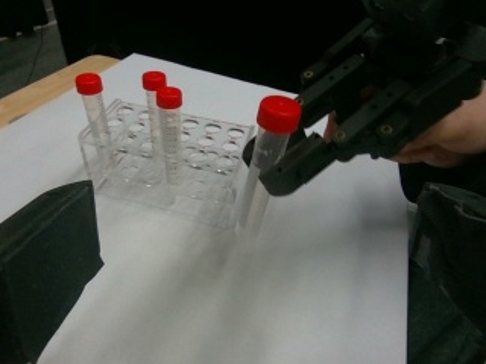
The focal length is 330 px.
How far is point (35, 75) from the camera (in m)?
1.821
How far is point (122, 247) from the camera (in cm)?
30.4
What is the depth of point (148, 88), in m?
0.285
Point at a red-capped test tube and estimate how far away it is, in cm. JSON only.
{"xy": [167, 94], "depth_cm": 26.3}
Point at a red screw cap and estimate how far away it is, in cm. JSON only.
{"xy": [280, 109], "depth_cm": 16.0}
